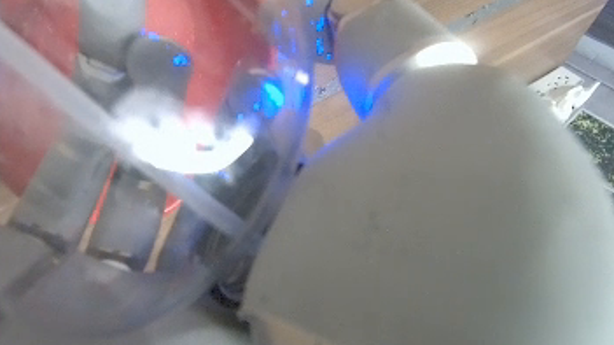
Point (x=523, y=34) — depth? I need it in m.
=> 0.578 meters.
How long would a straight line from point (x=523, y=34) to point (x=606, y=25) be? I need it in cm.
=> 145.9 centimeters.
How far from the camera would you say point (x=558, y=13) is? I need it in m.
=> 0.607 meters.
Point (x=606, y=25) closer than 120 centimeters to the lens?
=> No.
